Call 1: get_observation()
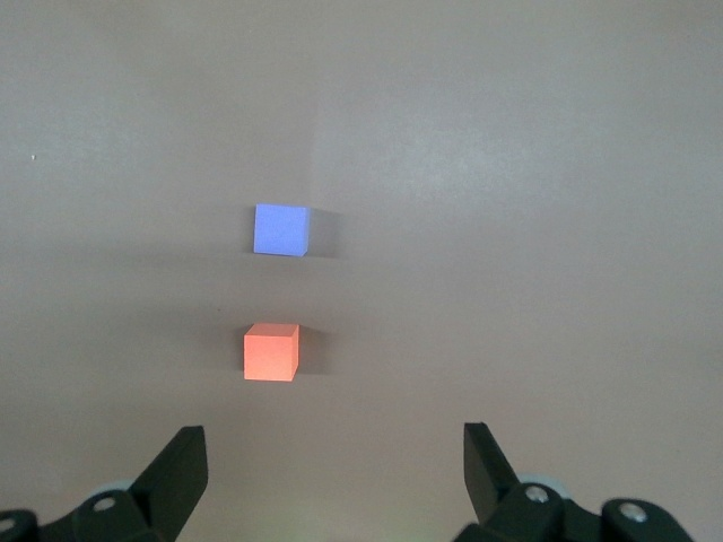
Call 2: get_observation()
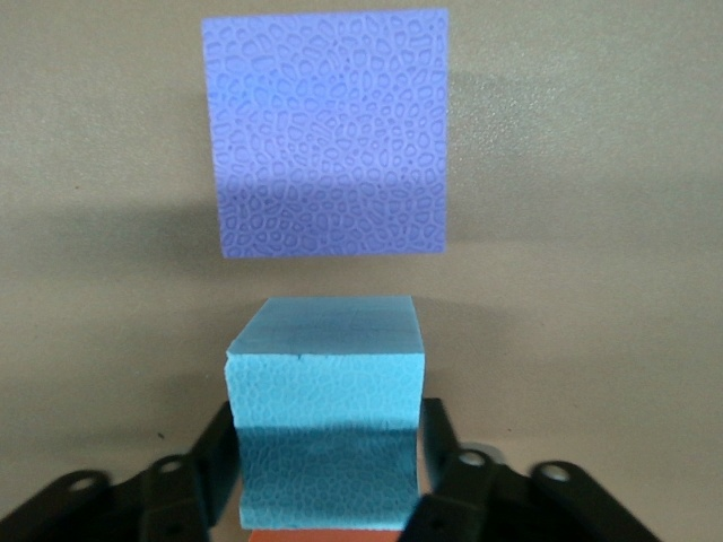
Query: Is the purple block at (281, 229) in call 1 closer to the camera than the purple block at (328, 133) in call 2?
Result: No.
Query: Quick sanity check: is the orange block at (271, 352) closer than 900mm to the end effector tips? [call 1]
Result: Yes.
